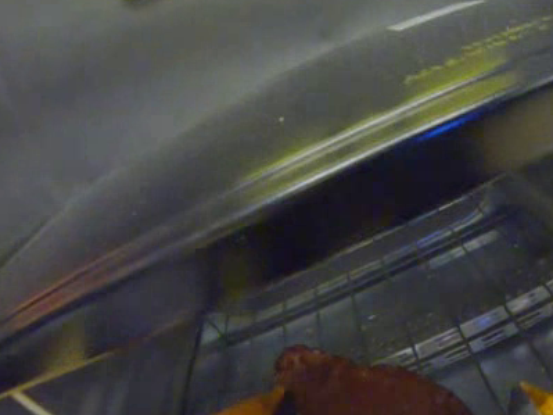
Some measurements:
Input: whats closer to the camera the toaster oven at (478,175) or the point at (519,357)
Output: Should be the toaster oven at (478,175).
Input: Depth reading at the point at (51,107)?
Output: Close to 17.3 inches.
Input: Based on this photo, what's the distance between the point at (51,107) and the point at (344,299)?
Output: It's about 15.4 inches.
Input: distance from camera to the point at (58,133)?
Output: Depth: 17.7 inches.
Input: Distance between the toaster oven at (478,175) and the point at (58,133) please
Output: ~19.0 inches
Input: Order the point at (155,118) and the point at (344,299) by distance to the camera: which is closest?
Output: The point at (344,299) is closest.
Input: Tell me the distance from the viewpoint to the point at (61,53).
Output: About 16.6 inches from the camera.
